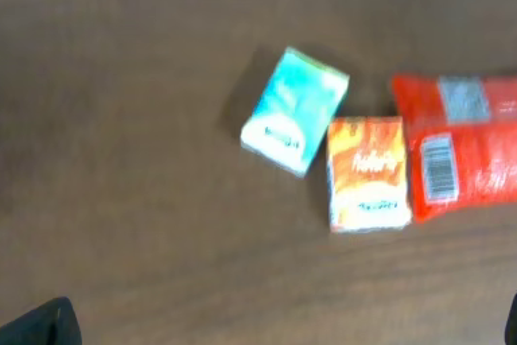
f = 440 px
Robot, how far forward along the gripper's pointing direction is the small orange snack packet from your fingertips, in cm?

19.1

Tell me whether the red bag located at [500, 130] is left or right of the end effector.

right

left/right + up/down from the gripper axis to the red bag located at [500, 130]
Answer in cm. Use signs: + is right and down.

(14.5, 4.1)

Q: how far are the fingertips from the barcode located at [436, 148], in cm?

23.5

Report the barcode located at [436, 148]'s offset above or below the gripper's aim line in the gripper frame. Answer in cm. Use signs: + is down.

5.1

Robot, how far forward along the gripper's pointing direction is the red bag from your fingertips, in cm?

21.7

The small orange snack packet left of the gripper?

No.

